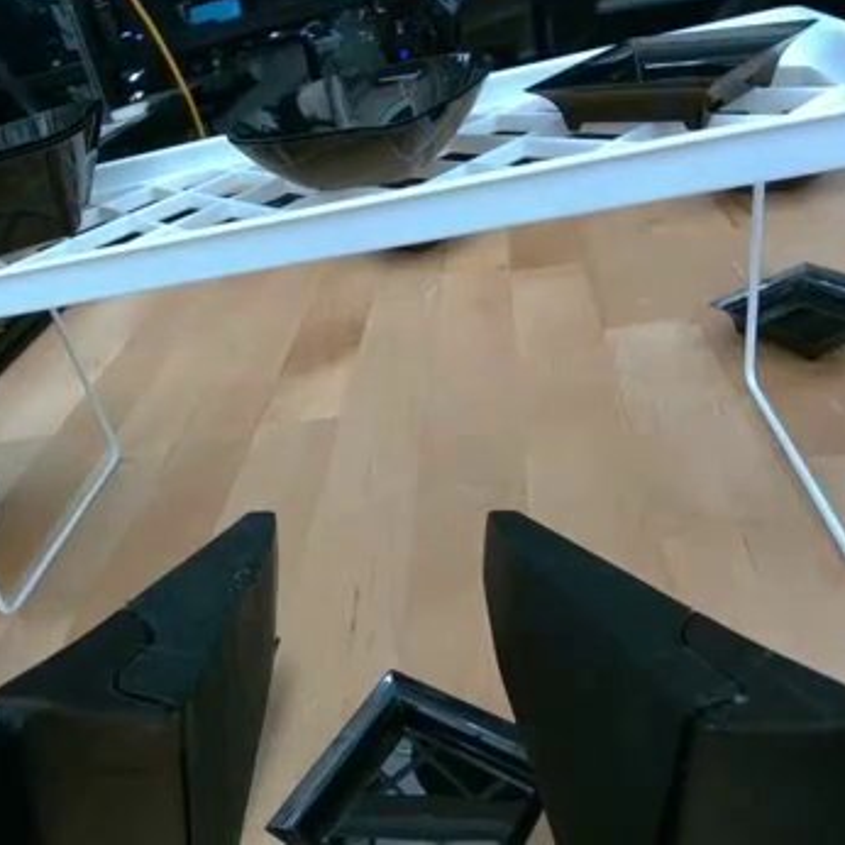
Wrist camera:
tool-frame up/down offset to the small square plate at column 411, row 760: down 120 millimeters
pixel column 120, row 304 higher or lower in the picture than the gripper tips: higher
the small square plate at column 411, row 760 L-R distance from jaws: right 20 millimeters
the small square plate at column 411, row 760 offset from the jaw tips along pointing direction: 87 millimeters
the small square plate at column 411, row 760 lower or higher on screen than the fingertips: lower
